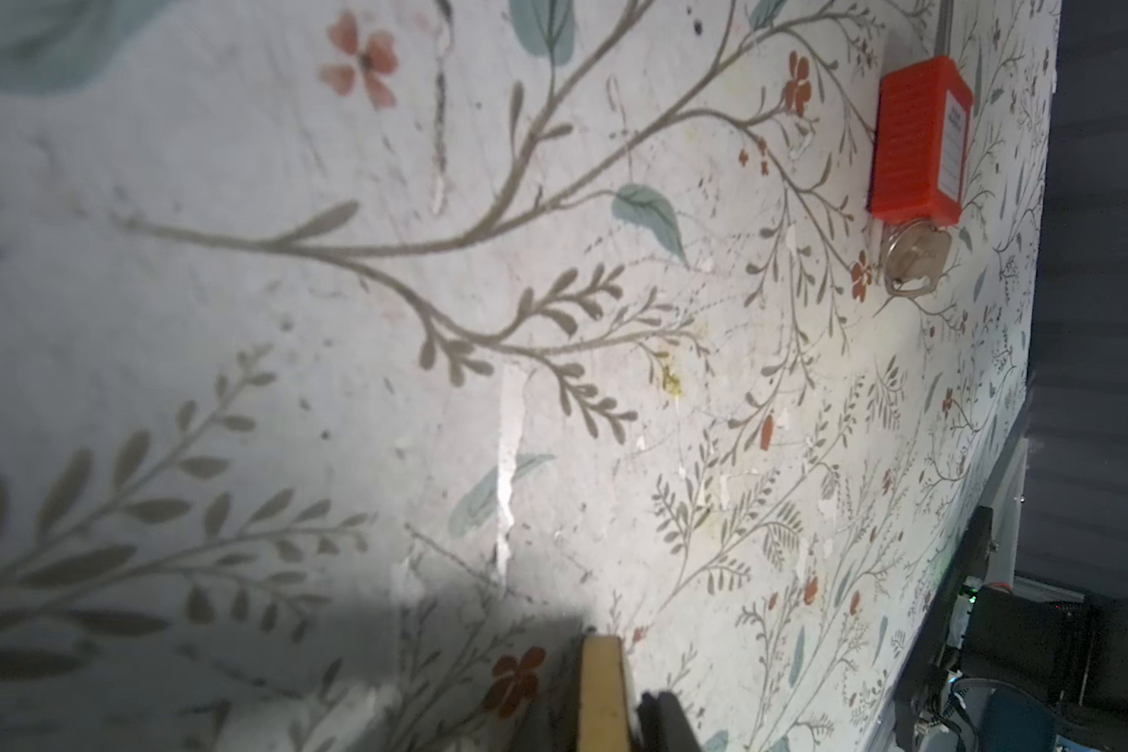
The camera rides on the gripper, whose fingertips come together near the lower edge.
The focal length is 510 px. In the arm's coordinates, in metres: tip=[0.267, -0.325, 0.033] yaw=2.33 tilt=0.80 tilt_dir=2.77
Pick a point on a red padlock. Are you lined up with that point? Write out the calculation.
Red padlock: pixel (916, 132)
Going straight down, the gripper lands at: (532, 678)
Gap right in the image ≈ 0.151 m
Gap up in the image ≈ 0.131 m
Image right, in the arm's axes = (cos(yaw), sin(yaw)) = (cos(2.33), sin(2.33)) = (-0.688, 0.725)
Image up, in the arm's axes = (-sin(yaw), cos(yaw)) = (-0.725, -0.688)
Move = gap right · image right + gap up · image up = 0.151 · (-0.688, 0.725) + 0.131 · (-0.725, -0.688) = (-0.199, 0.019) m
New position = tip + move = (0.267, -0.325) + (-0.199, 0.019) = (0.068, -0.306) m
Distance to move = √((-0.199)² + 0.019²) = 0.200 m
Lined up (within 0.02 m)? 0.200 ≥ 0.02, so no
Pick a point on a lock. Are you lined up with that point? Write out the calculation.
Lock: pixel (601, 677)
Going straight down, the gripper lands at: (532, 678)
Gap right in the image ≈ 0.003 m
Gap up in the image ≈ 0.007 m
Image right, in the arm's axes = (cos(yaw), sin(yaw)) = (cos(2.33), sin(2.33)) = (-0.688, 0.725)
Image up, in the arm's axes = (-sin(yaw), cos(yaw)) = (-0.725, -0.688)
Move = gap right · image right + gap up · image up = 0.003 · (-0.688, 0.725) + 0.007 · (-0.725, -0.688) = (-0.007, -0.003) m
New position = tip + move = (0.267, -0.325) + (-0.007, -0.003) = (0.260, -0.328) m
Distance to move = √((-0.007)² + (-0.003)²) = 0.008 m
Lined up (within 0.02 m)? 0.008 < 0.02, so yes
